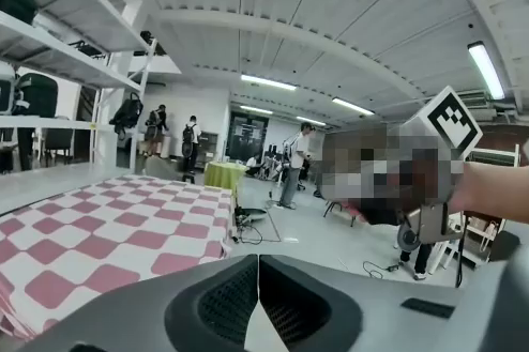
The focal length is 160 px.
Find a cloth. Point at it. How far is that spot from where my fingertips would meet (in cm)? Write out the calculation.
Where the fingertips would meet: pixel (268, 249), depth ≈ 11.0 cm
Cloth: pixel (221, 176), depth ≈ 205.7 cm
Ahead = object depth - fingertip depth = 205.7 - 11.0 = 194.7 cm
Right of the fingertips ≈ -47.5 cm
Down from the fingertips ≈ -4.6 cm
Total distance = √(ahead² + right² + down²) = √(194.7² + (-47.5)² + (-4.6)²) = 200.5 cm
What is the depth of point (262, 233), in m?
1.96
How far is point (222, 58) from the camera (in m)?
3.09
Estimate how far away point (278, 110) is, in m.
5.04
